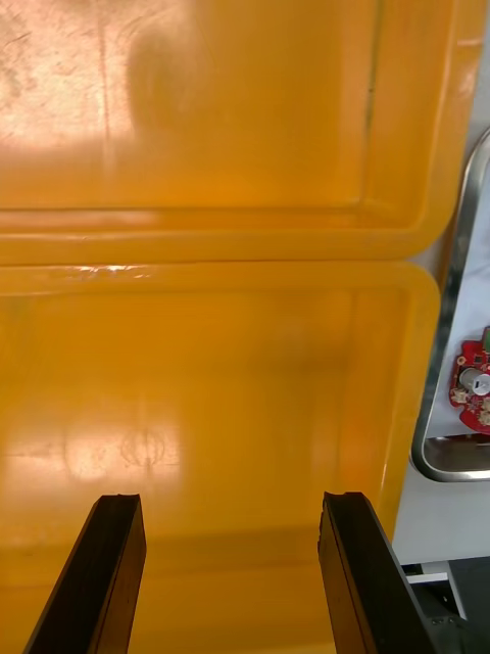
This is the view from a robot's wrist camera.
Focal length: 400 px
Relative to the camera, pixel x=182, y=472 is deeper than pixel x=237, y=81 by 85 millimeters.
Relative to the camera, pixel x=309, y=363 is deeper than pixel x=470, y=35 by 120 millimeters.
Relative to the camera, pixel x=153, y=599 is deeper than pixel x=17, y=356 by 66 millimeters.
